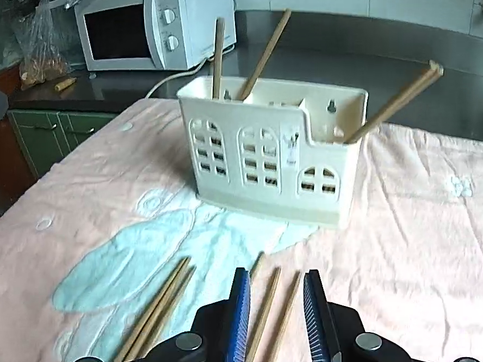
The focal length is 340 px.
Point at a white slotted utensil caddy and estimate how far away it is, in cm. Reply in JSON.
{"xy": [272, 155], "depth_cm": 33.9}
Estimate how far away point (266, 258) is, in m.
0.349
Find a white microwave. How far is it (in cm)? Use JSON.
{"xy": [160, 27], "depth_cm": 77.7}
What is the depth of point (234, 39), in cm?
103.7
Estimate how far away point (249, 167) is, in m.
0.359
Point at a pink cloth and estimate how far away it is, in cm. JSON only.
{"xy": [444, 258], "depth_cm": 33.2}
